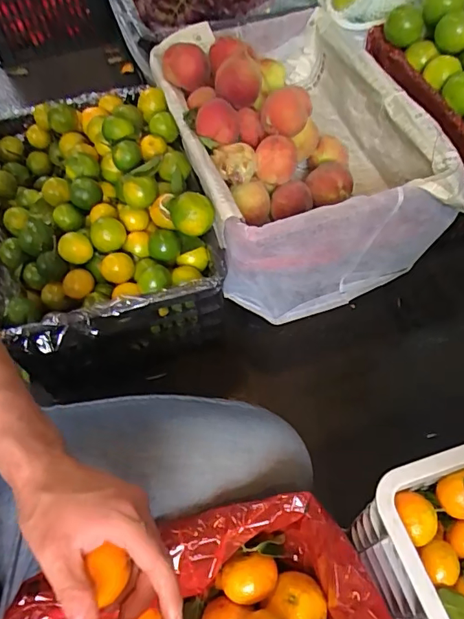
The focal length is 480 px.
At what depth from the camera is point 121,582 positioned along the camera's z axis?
337 mm

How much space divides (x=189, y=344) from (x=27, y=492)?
1.525ft

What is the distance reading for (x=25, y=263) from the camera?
2.304 feet

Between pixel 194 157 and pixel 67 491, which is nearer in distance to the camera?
pixel 67 491

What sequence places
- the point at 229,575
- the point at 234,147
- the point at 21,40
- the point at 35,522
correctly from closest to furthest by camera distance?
the point at 35,522
the point at 229,575
the point at 234,147
the point at 21,40

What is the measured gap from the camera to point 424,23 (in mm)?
789

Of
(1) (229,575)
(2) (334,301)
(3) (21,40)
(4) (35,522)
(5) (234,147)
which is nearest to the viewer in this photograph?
(4) (35,522)

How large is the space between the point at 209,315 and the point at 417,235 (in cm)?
33.8

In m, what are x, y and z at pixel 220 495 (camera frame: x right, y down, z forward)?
(-0.011, 0.190, 0.476)

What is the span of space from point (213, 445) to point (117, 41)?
1059 millimetres

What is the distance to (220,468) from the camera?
1.584ft

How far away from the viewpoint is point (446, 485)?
1.582 ft

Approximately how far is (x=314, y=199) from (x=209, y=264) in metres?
0.205

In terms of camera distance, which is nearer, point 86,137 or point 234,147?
point 234,147

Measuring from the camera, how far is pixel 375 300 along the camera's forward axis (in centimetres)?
85.8

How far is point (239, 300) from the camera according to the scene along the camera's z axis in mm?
749

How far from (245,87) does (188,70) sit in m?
0.105

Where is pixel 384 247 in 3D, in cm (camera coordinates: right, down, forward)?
(23.4, -9.5, 73.8)

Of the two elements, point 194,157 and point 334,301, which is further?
point 334,301

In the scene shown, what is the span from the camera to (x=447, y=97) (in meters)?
0.754

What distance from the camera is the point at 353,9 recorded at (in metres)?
0.813

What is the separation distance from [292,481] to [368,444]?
32.6 cm

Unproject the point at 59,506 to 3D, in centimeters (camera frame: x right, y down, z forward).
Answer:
(-11.9, 13.6, 32.2)
